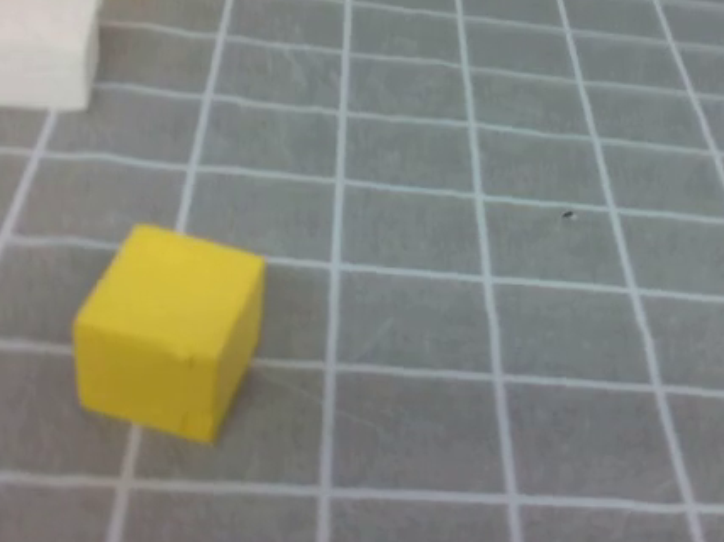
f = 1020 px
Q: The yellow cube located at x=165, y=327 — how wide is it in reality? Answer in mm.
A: 45 millimetres wide.
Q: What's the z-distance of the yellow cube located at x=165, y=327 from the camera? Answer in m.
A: Close to 0.243 metres.
